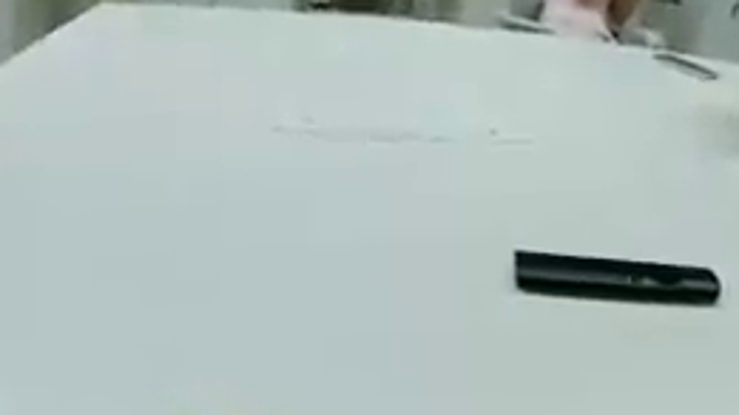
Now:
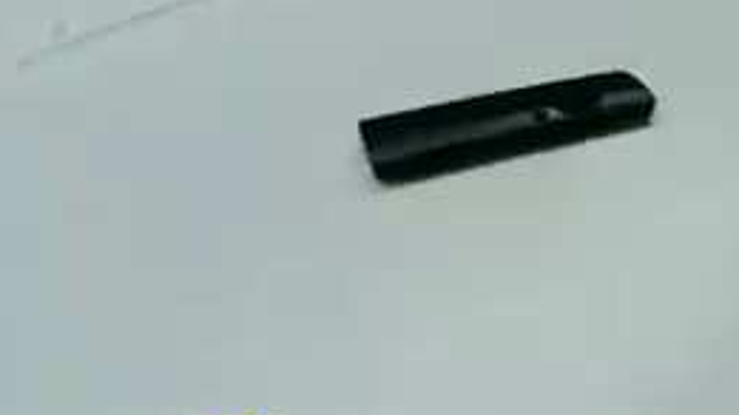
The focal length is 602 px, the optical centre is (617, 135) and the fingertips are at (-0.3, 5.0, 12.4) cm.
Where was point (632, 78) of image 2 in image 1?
[712, 274]
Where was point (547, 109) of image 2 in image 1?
[644, 277]
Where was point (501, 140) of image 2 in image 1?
[607, 287]
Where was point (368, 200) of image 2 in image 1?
[504, 298]
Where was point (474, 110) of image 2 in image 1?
[595, 265]
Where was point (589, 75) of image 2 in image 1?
[684, 266]
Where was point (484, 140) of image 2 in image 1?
[595, 284]
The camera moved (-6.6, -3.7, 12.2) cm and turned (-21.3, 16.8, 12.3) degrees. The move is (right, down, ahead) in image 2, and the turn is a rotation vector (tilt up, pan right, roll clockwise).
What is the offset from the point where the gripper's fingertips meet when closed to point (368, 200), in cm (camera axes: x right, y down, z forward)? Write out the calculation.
Same point in image 1: (504, 298)
Lens distortion: noticeable, but triangulation still works here
Without the rotation = (504, 298) rotated by (21.3, -16.8, -12.3) degrees = (329, 116)
Shift in y = 116 - 200 = -84 px
Pixels from centre = 116 - 135 = -19 px
Depth = (focal length * move down - pixels from centre * move ahead) / shift = (602 * (-3.7) - (-19) * 12.2) / (-84) = (-2227.4 - (-231.8)) / (-84) = -1995.6 / (-84) = 23.8 cm
Right of the camera ~ -10.5 cm
Down from the camera ~ 2.7 cm
From the fingertips = (right, down, depth) - fingertips = (-10.5, 2.7, 23.8) - (-0.3, 5.0, 12.4) = (-10.2, -2.3, 11.4) cm
Would closing now pinch that exact spot? no
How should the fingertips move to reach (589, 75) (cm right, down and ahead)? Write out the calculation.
Same point in image 1: (684, 266)
Lens distortion: small
Without the rotation = (684, 266) rotated by (21.3, -16.8, -12.3) degrees = (508, 42)
Shift in x = 508 - 589 = -81 px
Pixels from centre = 508 - 617 = -109 px
Depth = (focal length * move right - pixels from centre * move ahead) / shift = (602 * (-6.6) - (-109) * 12.2) / (-81) = (-3973.2 - (-1329.8)) / (-81) = -2643.4 / (-81) = 32.6 cm
Right of the camera = (x - centre x) * depth / focal length = (589 - 617) * 32.6 / 602 = -1.5 cm
Down from the camera = (y - centre y) * depth / focal length = (75 - 135) * 32.6 / 602 = -3.2 cm
From the fingertips = (right, down, depth) - fingertips = (-1.5, -3.2, 32.6) - (-0.3, 5.0, 12.4) = (-1.2, -8.2, 20.2) cm
Would closing now pinch that exact spot? no
